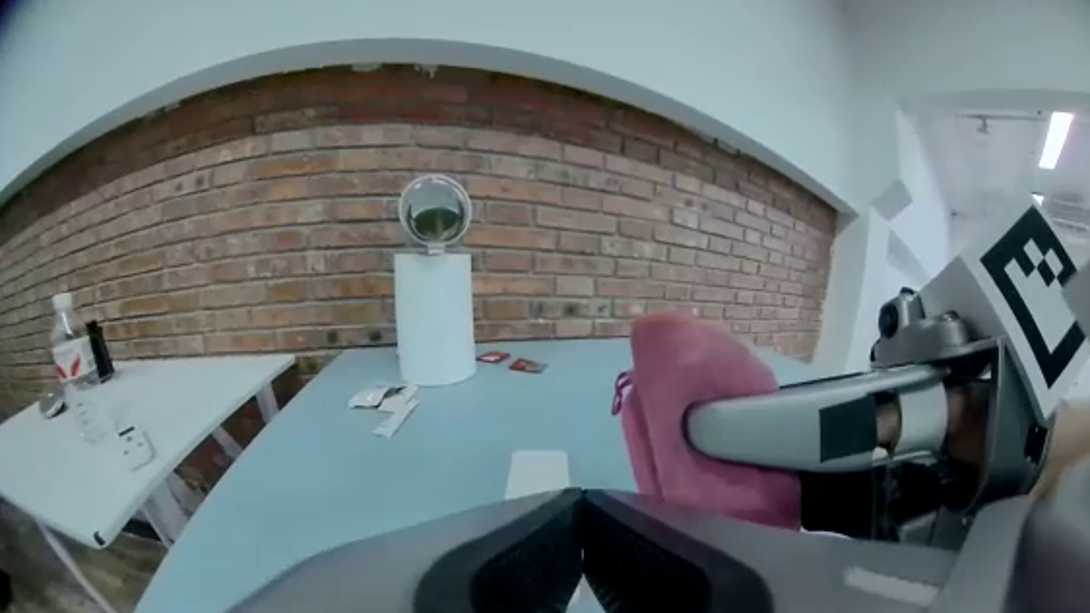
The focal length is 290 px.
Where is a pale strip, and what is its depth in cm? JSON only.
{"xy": [536, 472], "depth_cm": 28.4}
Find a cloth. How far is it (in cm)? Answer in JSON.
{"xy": [666, 383], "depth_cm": 13.7}
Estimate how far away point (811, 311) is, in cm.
128.9
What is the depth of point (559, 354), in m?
0.681
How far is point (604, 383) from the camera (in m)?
0.526
